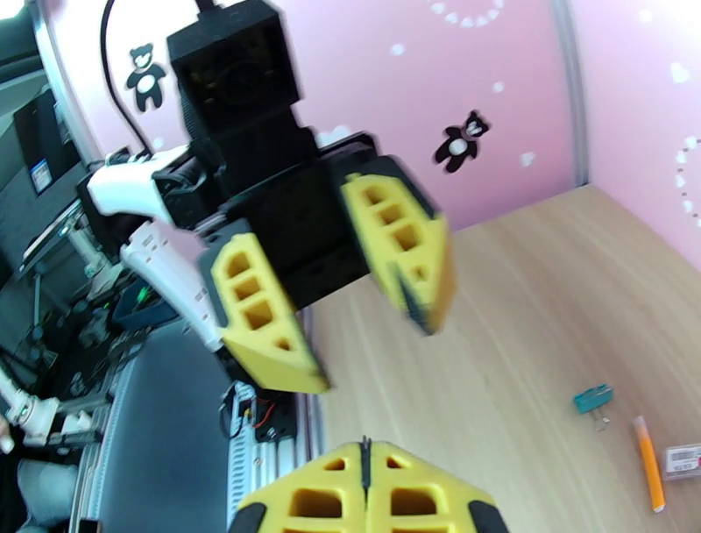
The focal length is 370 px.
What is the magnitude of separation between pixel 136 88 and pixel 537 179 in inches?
36.04

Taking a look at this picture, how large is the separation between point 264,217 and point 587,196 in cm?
80.2

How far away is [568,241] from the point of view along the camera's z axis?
62.3cm

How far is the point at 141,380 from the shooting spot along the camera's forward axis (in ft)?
2.23

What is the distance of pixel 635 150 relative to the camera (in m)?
0.56

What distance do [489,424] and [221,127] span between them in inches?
17.09

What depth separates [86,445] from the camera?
22.01 inches

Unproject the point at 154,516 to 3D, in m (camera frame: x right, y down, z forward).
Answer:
(-0.334, 0.386, 0.411)

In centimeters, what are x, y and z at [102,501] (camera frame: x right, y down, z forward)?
(-48.9, 42.4, 43.8)

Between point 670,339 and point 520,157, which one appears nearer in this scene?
point 670,339

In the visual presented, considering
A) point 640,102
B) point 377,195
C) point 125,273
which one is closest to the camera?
point 377,195

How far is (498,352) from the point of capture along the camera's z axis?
49.6 cm

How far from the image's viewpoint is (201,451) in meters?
0.50

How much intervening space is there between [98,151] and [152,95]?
16.5 centimetres

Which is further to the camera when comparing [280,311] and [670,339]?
[670,339]

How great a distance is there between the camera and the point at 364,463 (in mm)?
77

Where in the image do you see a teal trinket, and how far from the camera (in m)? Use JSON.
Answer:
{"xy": [592, 398], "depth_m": 0.372}

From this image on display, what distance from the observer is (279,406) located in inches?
20.65

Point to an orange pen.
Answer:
[649, 473]
